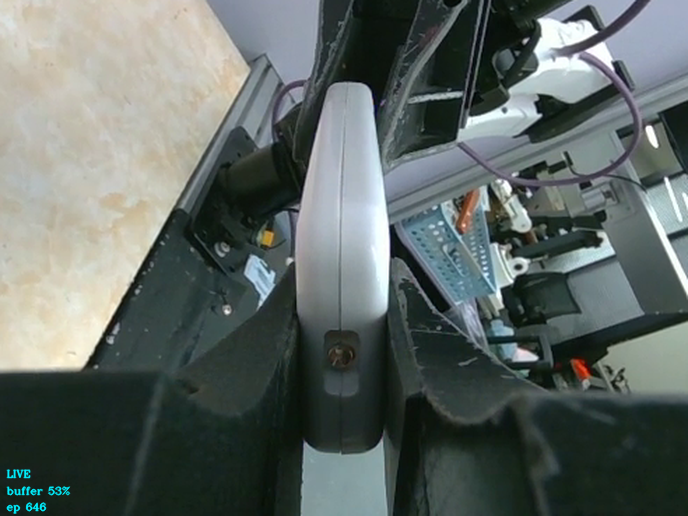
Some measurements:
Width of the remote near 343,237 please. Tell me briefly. The span of the remote near 343,237 from edge to edge is 1.6 centimeters.
